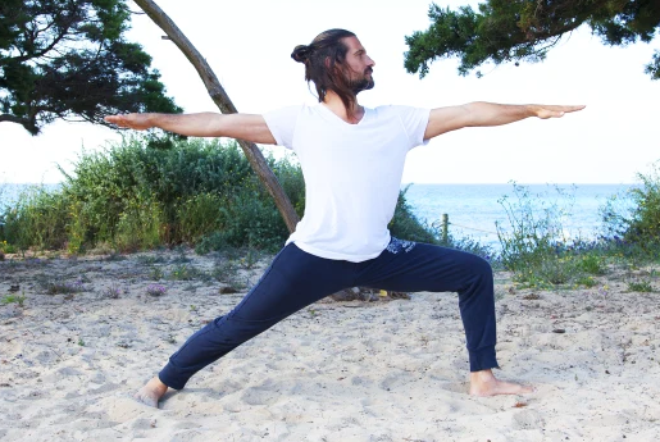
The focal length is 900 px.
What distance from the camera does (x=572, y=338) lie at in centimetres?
583

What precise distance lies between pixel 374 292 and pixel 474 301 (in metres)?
3.69

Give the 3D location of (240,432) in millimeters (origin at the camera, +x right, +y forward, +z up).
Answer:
(-401, 4022, -940)

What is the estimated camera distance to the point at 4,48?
9210 mm

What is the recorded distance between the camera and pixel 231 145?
596 inches

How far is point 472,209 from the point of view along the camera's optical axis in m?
53.6

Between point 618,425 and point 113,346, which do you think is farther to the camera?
point 113,346

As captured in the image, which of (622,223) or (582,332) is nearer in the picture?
(582,332)

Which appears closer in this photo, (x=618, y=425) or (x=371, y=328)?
(x=618, y=425)

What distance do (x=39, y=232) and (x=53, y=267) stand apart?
3.60 m

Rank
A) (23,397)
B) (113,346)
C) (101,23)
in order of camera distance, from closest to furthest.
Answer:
(23,397), (113,346), (101,23)

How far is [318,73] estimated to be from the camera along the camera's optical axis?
163 inches

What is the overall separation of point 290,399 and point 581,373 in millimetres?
1639

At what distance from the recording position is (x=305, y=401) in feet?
14.8

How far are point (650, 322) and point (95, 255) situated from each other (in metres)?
8.15

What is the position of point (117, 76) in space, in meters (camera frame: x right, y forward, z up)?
(-2.48, 10.37, 1.69)

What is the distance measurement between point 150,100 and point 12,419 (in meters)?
6.43

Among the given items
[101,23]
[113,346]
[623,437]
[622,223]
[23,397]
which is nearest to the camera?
[623,437]

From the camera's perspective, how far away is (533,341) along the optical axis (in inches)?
229

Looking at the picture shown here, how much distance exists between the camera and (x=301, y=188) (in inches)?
541

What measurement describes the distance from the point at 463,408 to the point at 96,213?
11.3m

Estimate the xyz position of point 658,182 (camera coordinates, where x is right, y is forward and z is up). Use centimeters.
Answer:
(479, 1328, 57)

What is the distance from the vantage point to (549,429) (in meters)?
3.97
